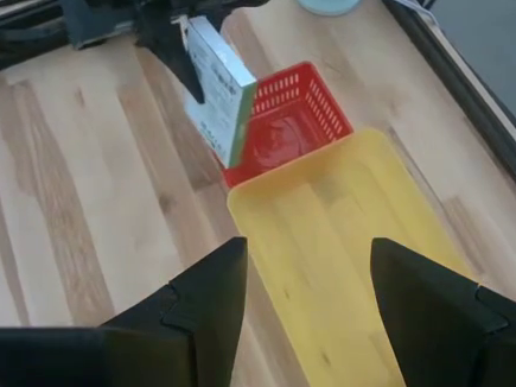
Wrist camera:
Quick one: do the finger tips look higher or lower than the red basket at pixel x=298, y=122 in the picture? In the picture, the finger tips appear lower than the red basket at pixel x=298, y=122.
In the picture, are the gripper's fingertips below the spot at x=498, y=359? No.
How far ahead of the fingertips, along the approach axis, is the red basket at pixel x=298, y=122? 0.399m more.
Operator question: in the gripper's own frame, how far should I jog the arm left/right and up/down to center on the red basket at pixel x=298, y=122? To line the gripper up with the red basket at pixel x=298, y=122 in its own frame, it should move 0.021m to the right and 0.044m down.
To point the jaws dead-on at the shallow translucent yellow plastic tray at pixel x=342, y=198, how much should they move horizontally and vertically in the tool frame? Aligning the claw with the shallow translucent yellow plastic tray at pixel x=342, y=198 in the gripper frame takes 0.071m to the right and 0.121m down.
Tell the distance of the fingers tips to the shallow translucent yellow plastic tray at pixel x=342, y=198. About 0.359m from the shallow translucent yellow plastic tray at pixel x=342, y=198.
